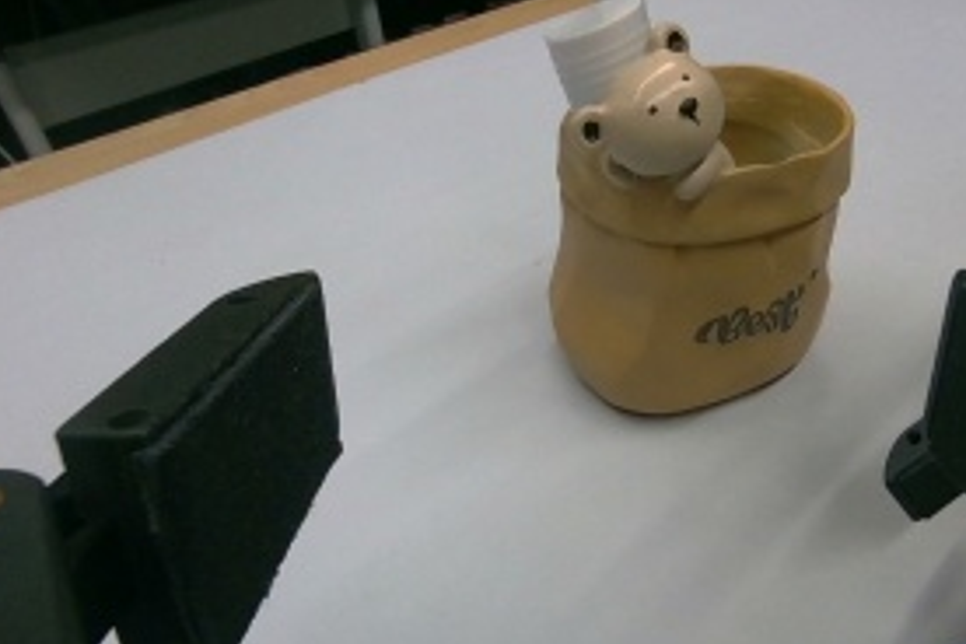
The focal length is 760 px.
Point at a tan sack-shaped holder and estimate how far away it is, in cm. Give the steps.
Pixel: (687, 278)
Edge pixels: (561, 231), (826, 247)
Size in pixels = sqrt((826 - 561)**2 + (247 - 231)**2) = 265 px
Real size ~ 7.3 cm
Depth = focal length * real size / size in pixels = 760 * 7.3 / 265 = 20.9 cm
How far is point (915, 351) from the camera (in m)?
0.24
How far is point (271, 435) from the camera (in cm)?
8.4
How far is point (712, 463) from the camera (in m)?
0.21
